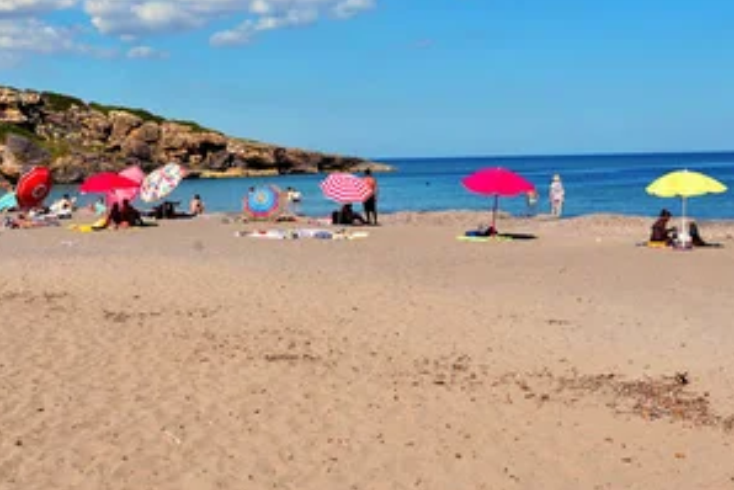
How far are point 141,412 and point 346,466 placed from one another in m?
2.58

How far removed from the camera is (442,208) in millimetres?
56706

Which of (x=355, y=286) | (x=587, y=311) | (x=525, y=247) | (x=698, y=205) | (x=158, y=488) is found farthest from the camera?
(x=698, y=205)

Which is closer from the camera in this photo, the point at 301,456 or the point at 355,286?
the point at 301,456

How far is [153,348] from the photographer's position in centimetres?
1293

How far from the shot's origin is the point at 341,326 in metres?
14.7

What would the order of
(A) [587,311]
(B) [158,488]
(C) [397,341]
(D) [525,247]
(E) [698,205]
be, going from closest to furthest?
(B) [158,488] < (C) [397,341] < (A) [587,311] < (D) [525,247] < (E) [698,205]

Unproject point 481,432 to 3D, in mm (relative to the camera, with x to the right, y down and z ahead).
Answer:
(1070, 1743, 9256)

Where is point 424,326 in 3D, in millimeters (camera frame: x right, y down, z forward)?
(872, 1218, 14827)

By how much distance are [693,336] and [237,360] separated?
6524 millimetres

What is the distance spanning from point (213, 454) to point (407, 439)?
177cm

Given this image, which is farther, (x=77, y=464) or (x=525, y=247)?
(x=525, y=247)

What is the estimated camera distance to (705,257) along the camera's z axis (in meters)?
25.1

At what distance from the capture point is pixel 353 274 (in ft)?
70.0

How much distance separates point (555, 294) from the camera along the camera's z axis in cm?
1825

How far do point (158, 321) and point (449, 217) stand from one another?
2994 centimetres

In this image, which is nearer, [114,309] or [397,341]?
[397,341]

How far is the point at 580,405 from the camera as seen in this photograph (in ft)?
33.5

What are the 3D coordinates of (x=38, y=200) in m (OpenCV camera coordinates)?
(-12.74, -1.72, 37.68)

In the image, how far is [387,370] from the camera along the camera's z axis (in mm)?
11777

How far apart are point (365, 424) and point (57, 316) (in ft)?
25.4

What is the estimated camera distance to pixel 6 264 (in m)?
23.5

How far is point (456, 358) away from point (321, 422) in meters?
3.46
